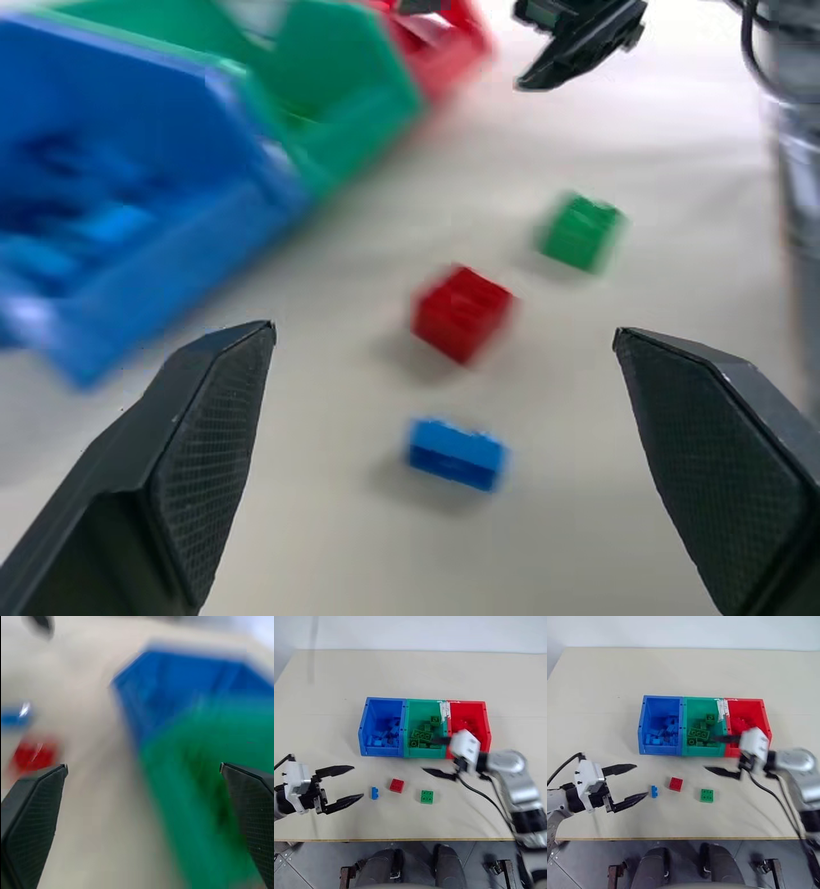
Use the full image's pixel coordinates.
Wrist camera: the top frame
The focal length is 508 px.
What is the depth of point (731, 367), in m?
0.073
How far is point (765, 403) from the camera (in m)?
0.066
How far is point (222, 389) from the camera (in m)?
0.074
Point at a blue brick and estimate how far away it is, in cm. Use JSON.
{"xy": [457, 452], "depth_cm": 16.1}
